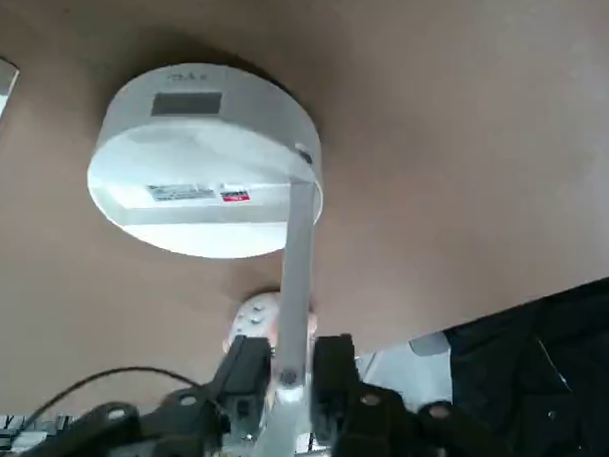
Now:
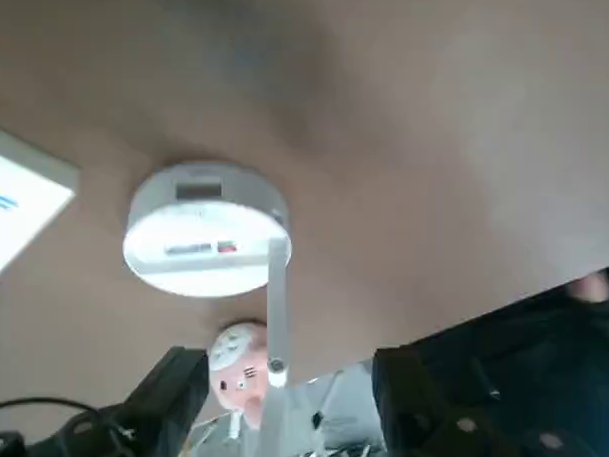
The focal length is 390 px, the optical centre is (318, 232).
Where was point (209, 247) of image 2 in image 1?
[210, 192]
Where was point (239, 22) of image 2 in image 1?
out of view
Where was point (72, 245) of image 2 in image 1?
[49, 189]
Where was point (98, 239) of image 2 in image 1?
[79, 181]
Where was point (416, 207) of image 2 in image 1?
[503, 144]
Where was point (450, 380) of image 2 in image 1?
[508, 364]
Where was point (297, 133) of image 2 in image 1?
[334, 13]
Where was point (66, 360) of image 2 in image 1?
[80, 323]
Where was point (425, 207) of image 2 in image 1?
[516, 145]
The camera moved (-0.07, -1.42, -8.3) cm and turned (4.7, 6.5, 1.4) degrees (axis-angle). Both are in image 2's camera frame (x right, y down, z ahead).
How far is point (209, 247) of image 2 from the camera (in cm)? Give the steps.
In image 1: (210, 192)
Lens distortion: small
With the camera's turn undone = (210, 192) rotated by (-4.7, -6.5, -1.4) degrees = (161, 227)
Shift in x = 161 − 209 = -48 px
Pixels from centre = 161 − 318 = -157 px
Depth = (focal length × move right − pixels from centre × move ahead) / shift = (390 × (-0.07) − (-157) × (-8.3)) / (-48) = (-27.3 − 1303.1) / (-48) = -1330.4 / (-48) = 27.7 cm
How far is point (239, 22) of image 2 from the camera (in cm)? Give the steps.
In image 1: out of view, so can't triangulate
Depth by eye ≈ 19.3 cm
